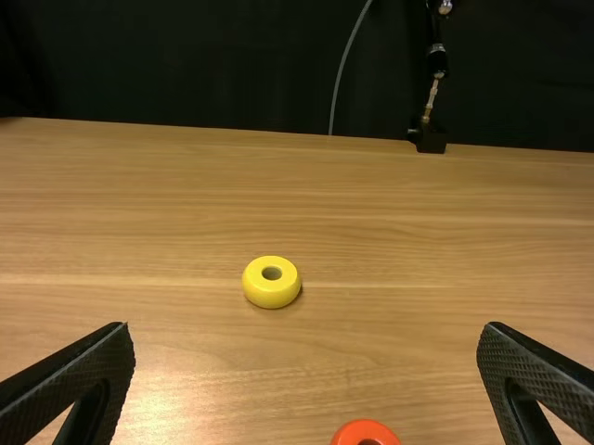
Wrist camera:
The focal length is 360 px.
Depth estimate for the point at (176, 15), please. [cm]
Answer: 56.7cm.
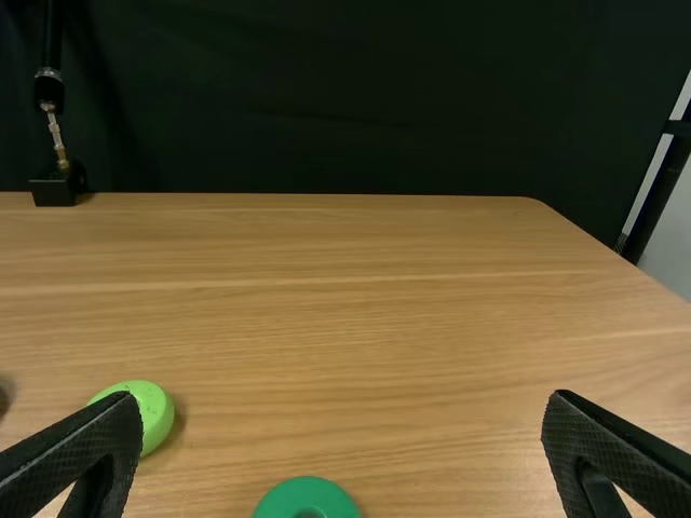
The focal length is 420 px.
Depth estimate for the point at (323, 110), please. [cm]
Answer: 66.2cm.
